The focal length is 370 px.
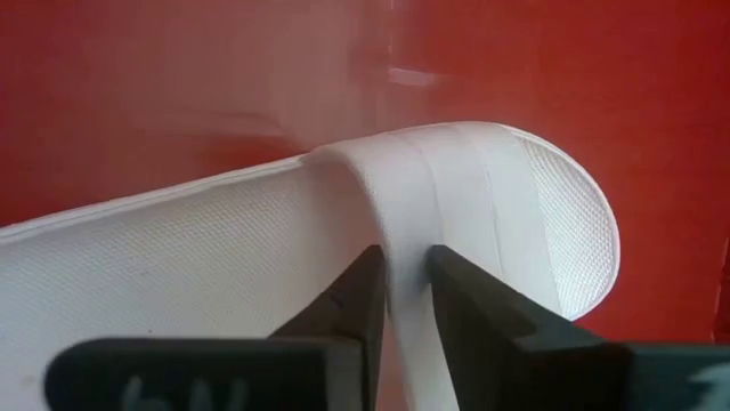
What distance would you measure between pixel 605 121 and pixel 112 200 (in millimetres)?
239

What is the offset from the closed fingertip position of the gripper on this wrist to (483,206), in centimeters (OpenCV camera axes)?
(2.7, -1.8, 0.8)

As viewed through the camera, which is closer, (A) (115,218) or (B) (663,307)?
(A) (115,218)

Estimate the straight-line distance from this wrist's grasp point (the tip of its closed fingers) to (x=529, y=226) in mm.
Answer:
51

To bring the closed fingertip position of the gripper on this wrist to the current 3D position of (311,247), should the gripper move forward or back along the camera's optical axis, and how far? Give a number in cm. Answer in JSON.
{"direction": "forward", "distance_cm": 3.0}

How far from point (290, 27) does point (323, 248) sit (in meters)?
0.09

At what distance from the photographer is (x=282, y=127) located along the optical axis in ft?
0.50

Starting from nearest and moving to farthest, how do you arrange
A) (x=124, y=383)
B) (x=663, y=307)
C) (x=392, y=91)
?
(x=124, y=383) → (x=392, y=91) → (x=663, y=307)

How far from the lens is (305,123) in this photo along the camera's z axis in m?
0.15

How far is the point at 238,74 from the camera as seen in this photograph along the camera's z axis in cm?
14.5

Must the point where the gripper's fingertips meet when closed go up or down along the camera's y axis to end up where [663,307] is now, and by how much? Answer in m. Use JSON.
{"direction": "down", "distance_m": 0.046}

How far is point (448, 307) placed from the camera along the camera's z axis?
8.3 cm

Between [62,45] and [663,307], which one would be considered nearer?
[62,45]

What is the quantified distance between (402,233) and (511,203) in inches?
1.78

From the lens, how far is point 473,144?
0.389ft

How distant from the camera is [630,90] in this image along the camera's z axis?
20.6 centimetres

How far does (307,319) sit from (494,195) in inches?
3.09

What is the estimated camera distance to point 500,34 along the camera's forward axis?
180 mm

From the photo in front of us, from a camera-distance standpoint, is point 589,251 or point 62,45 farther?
point 589,251

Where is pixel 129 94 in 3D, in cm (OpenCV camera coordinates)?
(-8.5, -3.9, 13.2)

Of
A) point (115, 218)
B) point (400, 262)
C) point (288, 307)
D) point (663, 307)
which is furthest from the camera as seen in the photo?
point (663, 307)

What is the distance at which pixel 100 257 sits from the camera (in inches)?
4.77

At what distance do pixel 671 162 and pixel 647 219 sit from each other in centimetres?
3.7

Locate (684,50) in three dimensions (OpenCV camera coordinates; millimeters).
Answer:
(187, -89, 215)

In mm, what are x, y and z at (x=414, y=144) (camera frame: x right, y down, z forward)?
(15, -18, 113)

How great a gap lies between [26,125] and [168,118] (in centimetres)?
4.3

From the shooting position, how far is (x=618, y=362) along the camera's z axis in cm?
3.5
